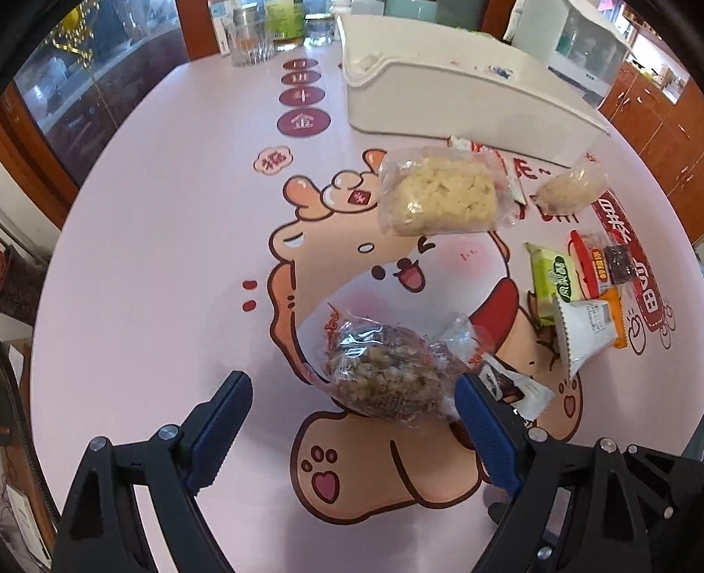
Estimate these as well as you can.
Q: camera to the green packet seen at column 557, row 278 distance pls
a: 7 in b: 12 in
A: a
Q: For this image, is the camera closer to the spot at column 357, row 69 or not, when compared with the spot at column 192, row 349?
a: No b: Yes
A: a
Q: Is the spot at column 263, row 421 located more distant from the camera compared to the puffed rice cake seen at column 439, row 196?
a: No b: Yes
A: a
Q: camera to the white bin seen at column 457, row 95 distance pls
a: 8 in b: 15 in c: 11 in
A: a
